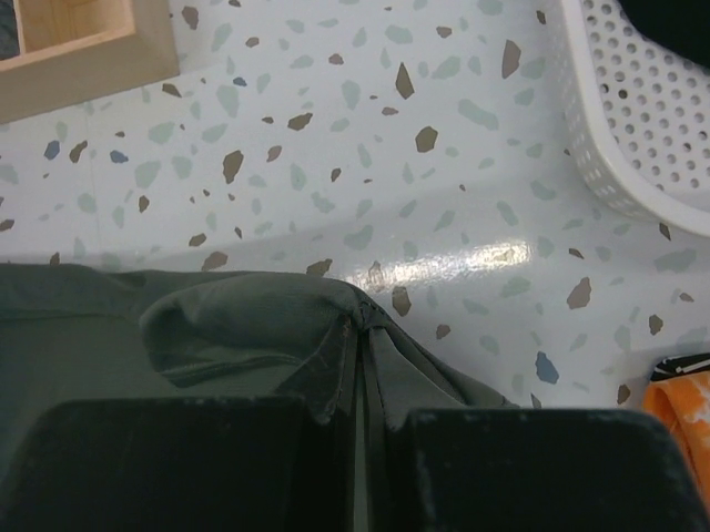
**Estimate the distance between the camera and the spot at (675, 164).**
276 millimeters

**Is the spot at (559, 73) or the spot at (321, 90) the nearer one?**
the spot at (559, 73)

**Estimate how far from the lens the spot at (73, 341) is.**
318 millimeters

